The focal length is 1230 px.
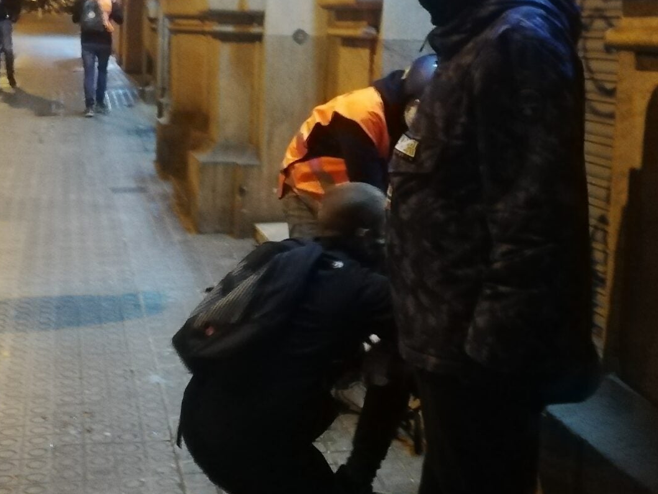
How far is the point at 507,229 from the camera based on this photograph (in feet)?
8.44

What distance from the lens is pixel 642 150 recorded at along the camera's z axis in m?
3.06

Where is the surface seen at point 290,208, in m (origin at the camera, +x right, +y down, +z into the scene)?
(-0.14, -0.14, 4.52)

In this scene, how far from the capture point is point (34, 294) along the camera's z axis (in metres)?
7.19

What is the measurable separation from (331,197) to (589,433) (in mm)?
1129

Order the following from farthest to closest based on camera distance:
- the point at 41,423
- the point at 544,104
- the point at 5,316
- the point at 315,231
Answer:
the point at 5,316 > the point at 41,423 > the point at 315,231 > the point at 544,104

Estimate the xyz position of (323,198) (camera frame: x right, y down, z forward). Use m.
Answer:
(-0.02, -0.15, 3.83)

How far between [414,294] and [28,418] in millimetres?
2801

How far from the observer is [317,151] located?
4281 millimetres

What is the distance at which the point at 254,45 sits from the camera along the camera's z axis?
931 centimetres

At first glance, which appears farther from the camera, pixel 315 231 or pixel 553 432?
pixel 315 231

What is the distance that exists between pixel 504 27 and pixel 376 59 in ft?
10.4

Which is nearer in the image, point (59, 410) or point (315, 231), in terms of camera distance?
point (315, 231)

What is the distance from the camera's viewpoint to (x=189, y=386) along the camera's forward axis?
367cm

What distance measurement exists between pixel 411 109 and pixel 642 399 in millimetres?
942

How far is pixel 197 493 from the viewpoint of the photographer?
448 centimetres

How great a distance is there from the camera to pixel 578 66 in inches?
107

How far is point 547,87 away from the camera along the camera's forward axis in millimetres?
2600

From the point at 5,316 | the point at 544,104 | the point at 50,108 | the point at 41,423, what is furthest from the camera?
the point at 50,108

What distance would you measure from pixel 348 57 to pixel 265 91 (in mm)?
2340

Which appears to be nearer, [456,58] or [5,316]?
[456,58]

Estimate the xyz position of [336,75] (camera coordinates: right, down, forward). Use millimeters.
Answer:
(44, -1022, 7285)

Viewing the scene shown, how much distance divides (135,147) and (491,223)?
11723mm
